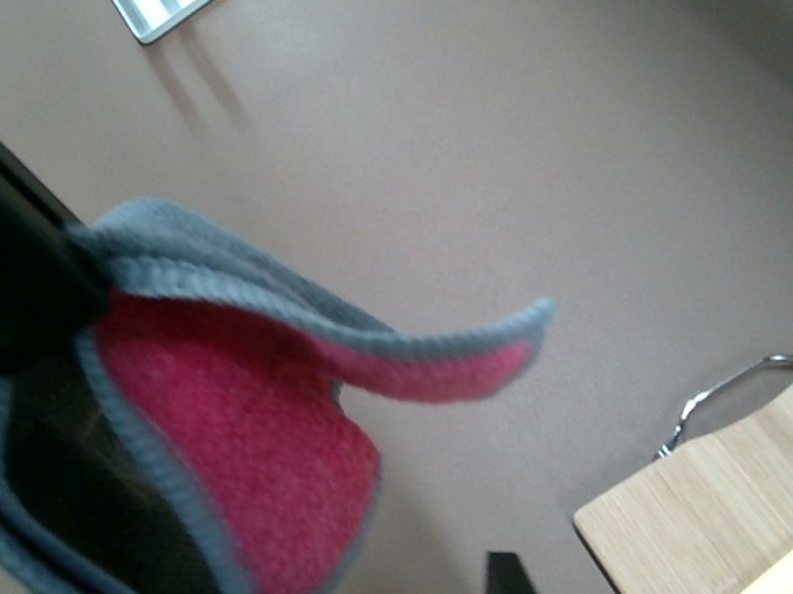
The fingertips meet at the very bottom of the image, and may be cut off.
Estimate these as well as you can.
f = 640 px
Query: How far are the gripper fingertips from the cloth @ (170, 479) in millimetres? Answer in JSON.
Result: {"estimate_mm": 70}
